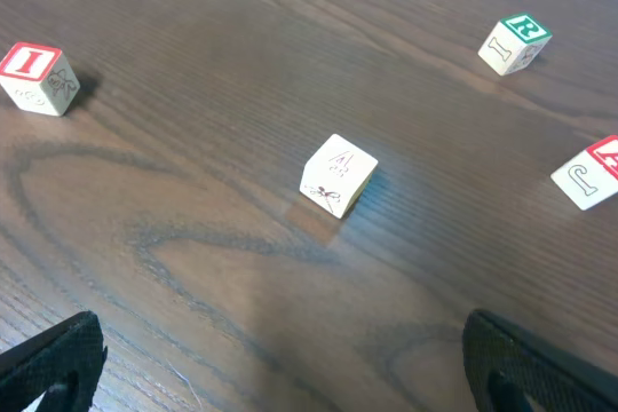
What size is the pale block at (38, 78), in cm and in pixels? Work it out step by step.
Actual size ≈ 4.3 cm
Edge pixels: (15, 102), (63, 54)
Apparent size = √((63 - 15)² + (102 - 54)²) = 68 px
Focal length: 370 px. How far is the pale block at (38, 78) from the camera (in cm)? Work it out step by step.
Depth = focal length · actual size / apparent size = 370 · 4.3 / 68 = 23.4 cm
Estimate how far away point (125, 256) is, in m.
0.201
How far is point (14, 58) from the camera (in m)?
0.222
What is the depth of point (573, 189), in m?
0.236
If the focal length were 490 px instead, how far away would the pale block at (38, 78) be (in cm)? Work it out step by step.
Depth = focal length · actual size / apparent size = 490 · 4.3 / 68 = 31.0 cm
